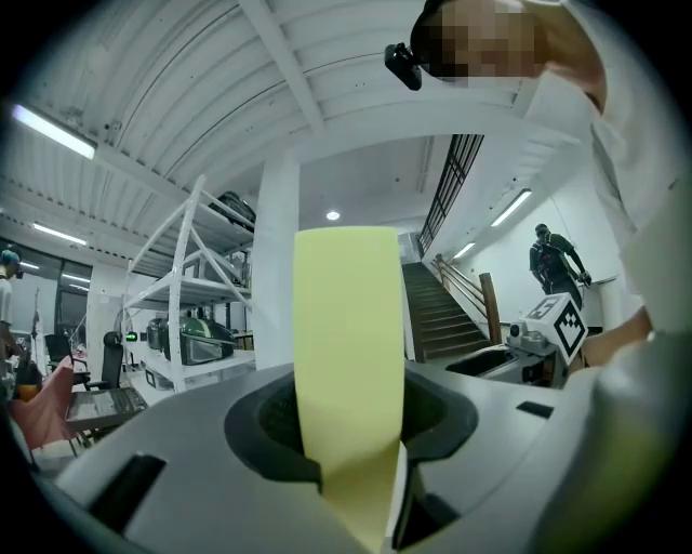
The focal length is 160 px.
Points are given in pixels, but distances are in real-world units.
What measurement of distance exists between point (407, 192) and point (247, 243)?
6995 mm

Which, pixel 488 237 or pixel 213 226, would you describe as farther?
pixel 488 237

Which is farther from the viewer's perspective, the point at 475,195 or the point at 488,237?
the point at 488,237

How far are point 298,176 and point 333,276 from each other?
1.611 meters

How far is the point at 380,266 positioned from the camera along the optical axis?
0.088 metres

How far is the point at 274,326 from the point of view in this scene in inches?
32.81

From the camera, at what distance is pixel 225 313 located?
5397mm

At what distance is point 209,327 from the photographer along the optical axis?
0.687 m

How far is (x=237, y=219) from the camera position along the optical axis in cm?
91.9

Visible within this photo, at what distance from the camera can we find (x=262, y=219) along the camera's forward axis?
3.320 feet

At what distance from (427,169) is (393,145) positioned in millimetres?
1792

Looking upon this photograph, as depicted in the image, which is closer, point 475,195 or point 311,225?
point 475,195

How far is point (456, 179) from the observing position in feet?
8.499

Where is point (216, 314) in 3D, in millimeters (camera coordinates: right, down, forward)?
(-4896, 1286, 5036)

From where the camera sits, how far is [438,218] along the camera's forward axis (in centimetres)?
404.5

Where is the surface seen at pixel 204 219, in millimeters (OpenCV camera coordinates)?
(-888, -375, 782)

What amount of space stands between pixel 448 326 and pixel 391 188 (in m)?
5.565
